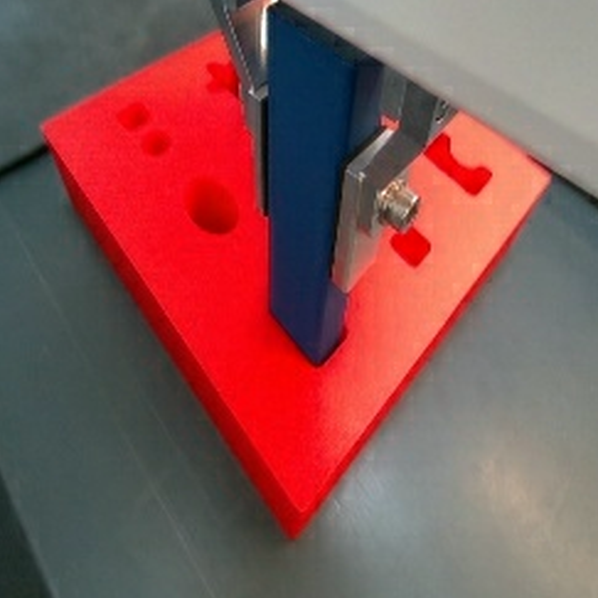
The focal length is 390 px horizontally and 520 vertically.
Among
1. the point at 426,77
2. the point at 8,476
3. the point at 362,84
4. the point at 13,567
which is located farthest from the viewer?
the point at 8,476

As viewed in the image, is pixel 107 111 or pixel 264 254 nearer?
pixel 264 254

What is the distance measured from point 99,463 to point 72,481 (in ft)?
0.045

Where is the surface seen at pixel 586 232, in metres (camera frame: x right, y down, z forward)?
(0.226, -0.039, 0.307)

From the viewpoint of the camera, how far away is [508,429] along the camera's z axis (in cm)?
22.7

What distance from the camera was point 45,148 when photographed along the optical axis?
0.945 ft

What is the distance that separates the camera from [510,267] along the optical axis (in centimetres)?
28.3

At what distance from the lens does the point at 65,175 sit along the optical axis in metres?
0.238

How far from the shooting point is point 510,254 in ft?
0.947

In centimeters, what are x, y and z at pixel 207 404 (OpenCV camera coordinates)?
(-4.7, 4.1, 19.8)

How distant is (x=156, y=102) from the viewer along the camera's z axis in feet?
0.815

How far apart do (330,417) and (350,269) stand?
0.194 ft

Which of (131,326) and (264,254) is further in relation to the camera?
(131,326)

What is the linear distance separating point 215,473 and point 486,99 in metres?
0.180

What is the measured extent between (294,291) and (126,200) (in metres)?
0.115

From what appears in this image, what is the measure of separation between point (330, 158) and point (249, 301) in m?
0.092

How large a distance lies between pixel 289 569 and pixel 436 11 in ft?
0.595

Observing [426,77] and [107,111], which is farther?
[107,111]

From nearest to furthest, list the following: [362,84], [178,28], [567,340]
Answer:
[362,84], [567,340], [178,28]

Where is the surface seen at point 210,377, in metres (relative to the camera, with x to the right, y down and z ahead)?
(-0.039, 0.026, 0.169)

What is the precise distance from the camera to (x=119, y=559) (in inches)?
7.00

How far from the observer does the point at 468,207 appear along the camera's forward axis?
232 millimetres

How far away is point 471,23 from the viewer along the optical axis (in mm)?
61
